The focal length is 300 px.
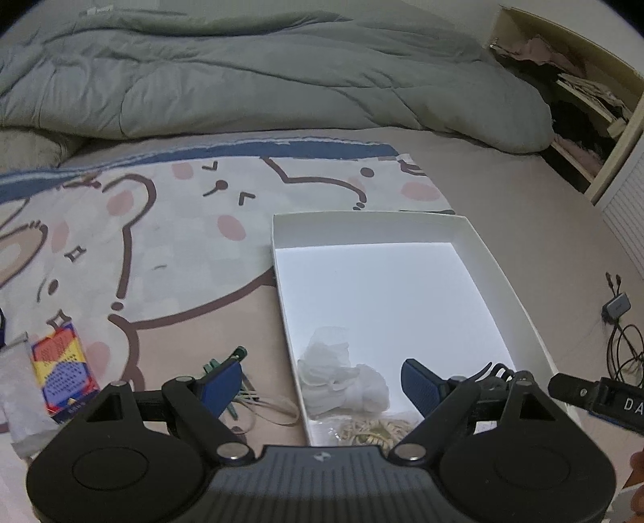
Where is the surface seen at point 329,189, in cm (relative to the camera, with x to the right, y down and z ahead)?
(1.1, -15.9, 44.0)

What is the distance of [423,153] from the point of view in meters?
0.62

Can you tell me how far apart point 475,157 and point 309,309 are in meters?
0.70

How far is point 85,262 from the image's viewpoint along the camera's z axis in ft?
0.94

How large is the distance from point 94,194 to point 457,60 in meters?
1.19

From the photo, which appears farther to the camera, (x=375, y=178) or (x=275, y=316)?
(x=375, y=178)

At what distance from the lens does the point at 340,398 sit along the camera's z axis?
0.765 feet

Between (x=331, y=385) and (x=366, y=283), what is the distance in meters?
0.15

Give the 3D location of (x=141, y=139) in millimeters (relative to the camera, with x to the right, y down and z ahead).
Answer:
(-375, -321, 481)

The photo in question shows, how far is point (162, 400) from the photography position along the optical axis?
0.09 meters

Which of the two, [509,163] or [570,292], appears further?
[509,163]

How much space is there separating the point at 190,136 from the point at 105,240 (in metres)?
0.32

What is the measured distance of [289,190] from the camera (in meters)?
0.42

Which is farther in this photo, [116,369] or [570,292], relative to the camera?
[570,292]

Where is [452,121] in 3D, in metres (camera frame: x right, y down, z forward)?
(0.366, -0.485, 0.685)

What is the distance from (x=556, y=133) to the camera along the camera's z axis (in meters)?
0.84

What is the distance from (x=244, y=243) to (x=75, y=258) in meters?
0.23

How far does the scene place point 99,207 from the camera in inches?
12.85

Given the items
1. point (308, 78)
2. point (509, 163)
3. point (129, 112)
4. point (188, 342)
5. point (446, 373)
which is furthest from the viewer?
point (509, 163)

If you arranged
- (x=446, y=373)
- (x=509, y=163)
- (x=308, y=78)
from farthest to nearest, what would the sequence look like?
(x=509, y=163) → (x=308, y=78) → (x=446, y=373)

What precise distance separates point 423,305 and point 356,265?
0.303 ft

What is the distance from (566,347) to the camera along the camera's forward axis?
1.189 ft

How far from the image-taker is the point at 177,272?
0.31 meters
